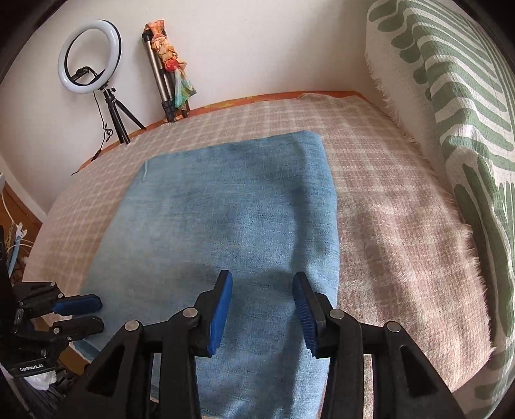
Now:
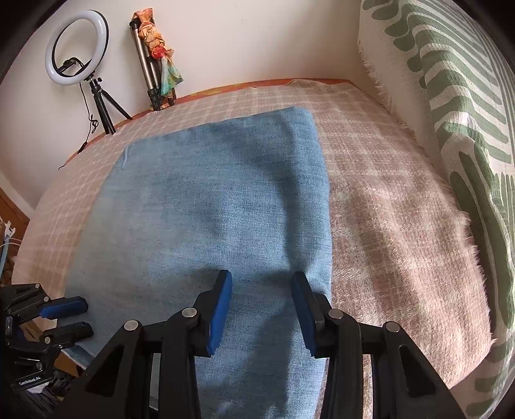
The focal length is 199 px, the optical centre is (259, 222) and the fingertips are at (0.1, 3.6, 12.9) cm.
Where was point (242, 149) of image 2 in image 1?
[258, 166]
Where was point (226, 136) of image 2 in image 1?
[243, 154]
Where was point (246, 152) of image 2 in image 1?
[261, 169]
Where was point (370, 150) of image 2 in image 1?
[377, 166]
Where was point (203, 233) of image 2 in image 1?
[219, 240]
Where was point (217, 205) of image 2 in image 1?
[234, 215]
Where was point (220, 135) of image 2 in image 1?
[237, 153]
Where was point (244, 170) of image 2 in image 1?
[259, 184]
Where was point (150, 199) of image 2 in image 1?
[171, 210]
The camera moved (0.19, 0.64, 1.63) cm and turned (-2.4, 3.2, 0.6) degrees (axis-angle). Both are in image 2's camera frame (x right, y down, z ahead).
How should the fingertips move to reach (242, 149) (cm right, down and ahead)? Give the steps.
Match in image 1: (258, 166)
Lens distortion: too large to triangulate
Depth by eye ≈ 14.8 cm
Right of the camera ≈ -1.3 cm
Down from the camera ≈ -5.8 cm
Offset = (right, down, depth) - fingertips = (-1.3, -5.8, 14.8) - (0.1, 3.6, 12.9) = (-1.4, -9.4, 1.9) cm
Between the fingers? no
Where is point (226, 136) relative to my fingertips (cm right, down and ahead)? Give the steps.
Match in image 1: (243, 154)
Lens distortion: too large to triangulate
Depth by eye ≈ 15.8 cm
Right of the camera ≈ -2.8 cm
Down from the camera ≈ -7.4 cm
Offset = (right, down, depth) - fingertips = (-2.8, -7.4, 15.8) - (0.1, 3.6, 12.9) = (-2.9, -11.0, 2.9) cm
Between the fingers? no
